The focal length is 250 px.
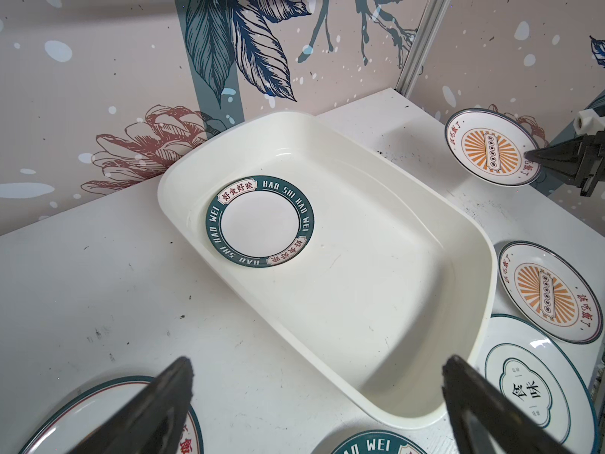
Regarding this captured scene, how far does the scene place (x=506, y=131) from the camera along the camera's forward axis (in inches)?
18.79

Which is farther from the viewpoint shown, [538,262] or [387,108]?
[387,108]

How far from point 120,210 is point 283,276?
0.294 metres

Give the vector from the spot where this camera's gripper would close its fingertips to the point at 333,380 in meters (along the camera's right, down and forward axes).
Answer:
(0.027, 0.095, 0.163)

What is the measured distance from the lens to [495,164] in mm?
446

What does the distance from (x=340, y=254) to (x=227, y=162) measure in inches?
9.92

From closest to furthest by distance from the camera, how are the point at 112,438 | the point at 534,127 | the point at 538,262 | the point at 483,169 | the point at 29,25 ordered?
the point at 112,438 < the point at 29,25 < the point at 483,169 < the point at 538,262 < the point at 534,127

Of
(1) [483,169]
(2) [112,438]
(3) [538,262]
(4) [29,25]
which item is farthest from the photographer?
(3) [538,262]

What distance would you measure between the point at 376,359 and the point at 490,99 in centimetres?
69.6

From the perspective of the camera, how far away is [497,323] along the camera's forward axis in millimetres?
392

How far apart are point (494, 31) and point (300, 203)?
62.2cm

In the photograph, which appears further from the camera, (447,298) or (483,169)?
(483,169)

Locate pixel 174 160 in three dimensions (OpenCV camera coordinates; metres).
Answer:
(-0.247, -0.120, 0.510)

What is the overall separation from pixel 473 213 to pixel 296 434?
0.509 meters

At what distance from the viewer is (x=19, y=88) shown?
1.073ft

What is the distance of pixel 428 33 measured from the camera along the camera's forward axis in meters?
0.694

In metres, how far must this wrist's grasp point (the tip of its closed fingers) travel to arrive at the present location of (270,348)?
0.281

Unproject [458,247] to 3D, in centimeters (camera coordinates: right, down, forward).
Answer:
(26.7, 3.3, 42.1)

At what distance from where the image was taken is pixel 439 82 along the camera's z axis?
734 millimetres

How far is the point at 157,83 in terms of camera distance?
41.3 cm

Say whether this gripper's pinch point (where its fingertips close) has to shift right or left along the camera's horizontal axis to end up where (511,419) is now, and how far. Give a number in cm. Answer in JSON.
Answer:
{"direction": "right", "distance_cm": 4.9}

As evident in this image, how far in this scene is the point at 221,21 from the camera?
16.17 inches

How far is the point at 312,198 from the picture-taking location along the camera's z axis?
0.497 metres

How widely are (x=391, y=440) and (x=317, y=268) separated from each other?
223mm

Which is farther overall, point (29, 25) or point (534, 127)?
point (534, 127)

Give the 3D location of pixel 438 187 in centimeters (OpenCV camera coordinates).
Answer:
(31.3, -8.5, 56.5)

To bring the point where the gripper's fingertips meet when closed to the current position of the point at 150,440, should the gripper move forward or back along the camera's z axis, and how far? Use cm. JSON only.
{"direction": "back", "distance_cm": 1.7}
